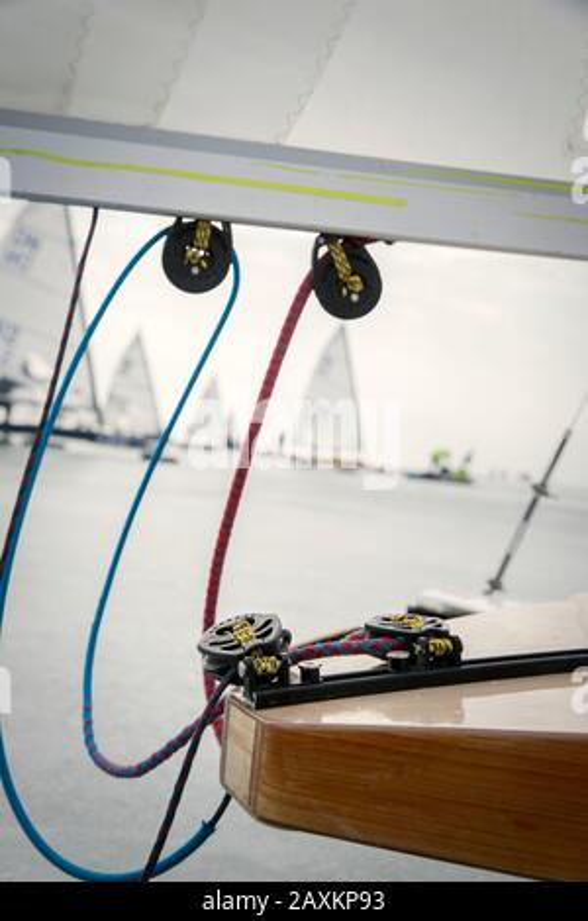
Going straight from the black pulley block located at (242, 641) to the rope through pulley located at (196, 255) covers 0.386m.
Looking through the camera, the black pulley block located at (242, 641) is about 0.973m away.
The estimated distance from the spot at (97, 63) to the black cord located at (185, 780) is 0.634m.
